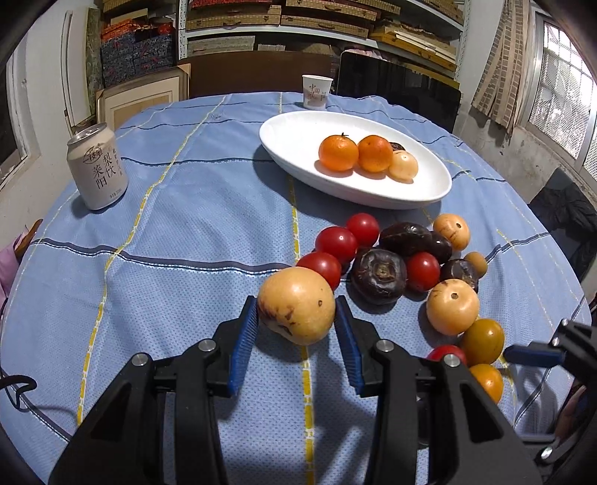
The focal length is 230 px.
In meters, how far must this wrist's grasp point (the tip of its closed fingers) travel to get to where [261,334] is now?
0.028

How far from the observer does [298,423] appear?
0.316ft

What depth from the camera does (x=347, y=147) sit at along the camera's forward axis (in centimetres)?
23.0

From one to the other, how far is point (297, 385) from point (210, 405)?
71mm

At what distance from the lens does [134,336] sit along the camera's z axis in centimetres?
11.2

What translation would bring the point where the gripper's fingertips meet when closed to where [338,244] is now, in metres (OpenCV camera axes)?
(0.030, -0.036, 0.028)

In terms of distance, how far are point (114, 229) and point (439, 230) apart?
1.037ft

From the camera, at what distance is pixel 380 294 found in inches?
5.57

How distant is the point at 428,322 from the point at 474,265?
0.251ft

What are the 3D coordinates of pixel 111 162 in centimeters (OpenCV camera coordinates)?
(-19.8, -9.1, 17.6)

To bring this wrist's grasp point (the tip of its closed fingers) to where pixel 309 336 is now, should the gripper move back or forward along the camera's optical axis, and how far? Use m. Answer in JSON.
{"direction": "back", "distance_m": 0.027}

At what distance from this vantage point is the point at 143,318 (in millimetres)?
122

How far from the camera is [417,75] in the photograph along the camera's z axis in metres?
1.021

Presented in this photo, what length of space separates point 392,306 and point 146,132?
1.566ft

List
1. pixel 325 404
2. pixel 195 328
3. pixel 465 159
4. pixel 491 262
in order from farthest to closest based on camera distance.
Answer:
1. pixel 465 159
2. pixel 491 262
3. pixel 195 328
4. pixel 325 404

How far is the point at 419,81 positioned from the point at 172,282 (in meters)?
1.692

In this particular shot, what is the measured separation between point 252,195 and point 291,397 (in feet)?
0.594

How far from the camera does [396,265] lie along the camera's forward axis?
0.151m

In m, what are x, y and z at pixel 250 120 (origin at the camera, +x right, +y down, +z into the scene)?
(-0.085, -0.240, 0.386)

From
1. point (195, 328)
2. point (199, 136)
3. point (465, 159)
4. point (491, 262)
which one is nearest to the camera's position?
point (195, 328)

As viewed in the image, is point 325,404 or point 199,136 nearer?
point 325,404

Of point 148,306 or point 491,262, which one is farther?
point 491,262

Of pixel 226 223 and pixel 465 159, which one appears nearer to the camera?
pixel 226 223

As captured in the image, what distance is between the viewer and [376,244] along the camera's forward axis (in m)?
0.176

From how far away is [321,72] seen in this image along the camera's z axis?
106.5 cm

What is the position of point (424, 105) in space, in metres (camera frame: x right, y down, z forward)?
(0.889, -0.970, 1.179)

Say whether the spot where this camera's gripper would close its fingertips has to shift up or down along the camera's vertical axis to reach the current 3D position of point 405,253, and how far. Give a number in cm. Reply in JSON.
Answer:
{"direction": "up", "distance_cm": 2.9}
